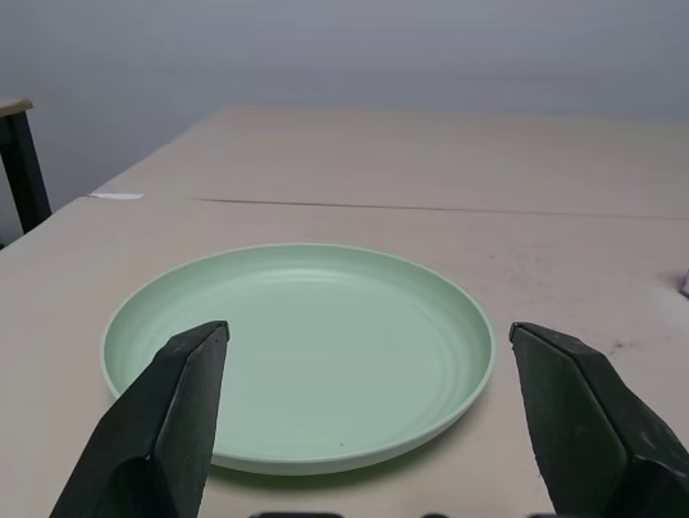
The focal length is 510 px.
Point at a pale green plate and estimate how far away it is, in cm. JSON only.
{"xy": [361, 353], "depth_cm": 26.6}
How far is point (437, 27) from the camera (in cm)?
101.7
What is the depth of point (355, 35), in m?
1.061
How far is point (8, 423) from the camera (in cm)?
22.3
